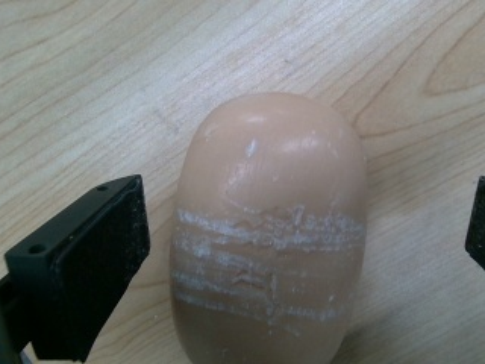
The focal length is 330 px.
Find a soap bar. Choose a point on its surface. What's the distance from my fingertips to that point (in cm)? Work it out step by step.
Where the fingertips would meet: pixel (300, 203), depth ≈ 11.4 cm
Soap bar: pixel (270, 227), depth ≈ 7.6 cm
Ahead = object depth − fingertip depth = 7.6 − 11.4 = -3.8 cm
Right of the fingertips ≈ -1.0 cm
Down from the fingertips ≈ 0.3 cm
Distance = √(ahead² + right² + down²) = √((-3.8)² + (-1.0)² + 0.3²) = 3.9 cm
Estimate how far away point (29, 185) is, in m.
0.117
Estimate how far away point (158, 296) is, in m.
0.121
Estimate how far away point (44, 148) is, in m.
0.115
